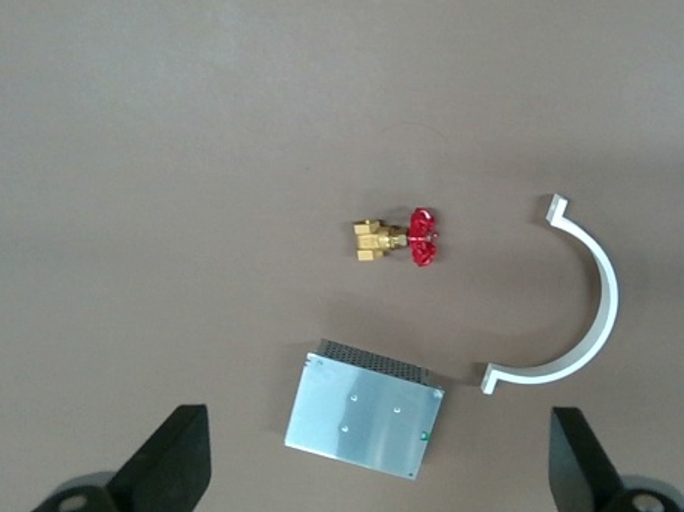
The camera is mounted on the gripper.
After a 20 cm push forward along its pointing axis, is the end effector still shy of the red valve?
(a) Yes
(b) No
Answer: a
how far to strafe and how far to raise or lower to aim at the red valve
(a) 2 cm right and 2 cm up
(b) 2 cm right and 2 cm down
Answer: a
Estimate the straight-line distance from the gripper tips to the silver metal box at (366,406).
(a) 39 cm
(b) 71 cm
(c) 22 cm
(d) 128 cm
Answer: a
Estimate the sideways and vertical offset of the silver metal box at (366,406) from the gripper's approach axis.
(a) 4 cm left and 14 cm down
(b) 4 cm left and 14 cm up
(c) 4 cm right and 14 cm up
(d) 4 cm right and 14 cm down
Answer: a
